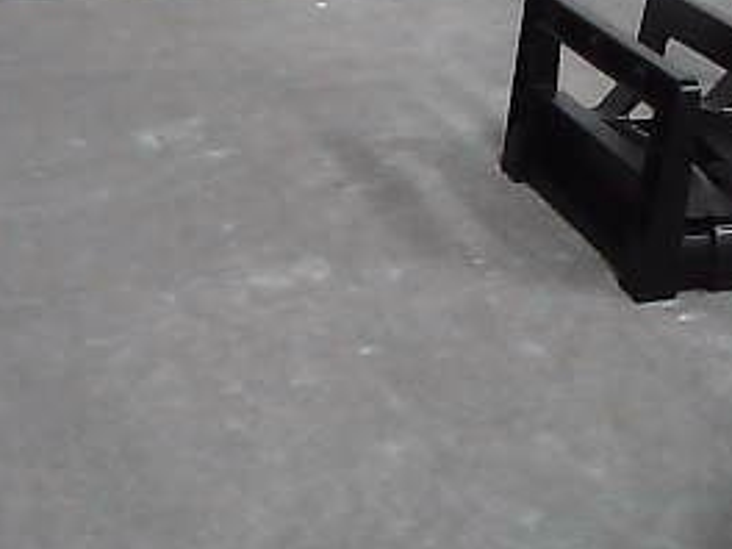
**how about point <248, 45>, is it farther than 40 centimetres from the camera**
yes

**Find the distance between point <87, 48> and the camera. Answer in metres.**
Its depth is about 0.650 metres.

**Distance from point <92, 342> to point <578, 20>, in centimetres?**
Roughly 21.7 centimetres.

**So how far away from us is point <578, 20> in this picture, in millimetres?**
That's 481 millimetres.

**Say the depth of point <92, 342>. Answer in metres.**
0.401 metres from the camera.

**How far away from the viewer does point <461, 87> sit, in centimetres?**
63.3 centimetres.

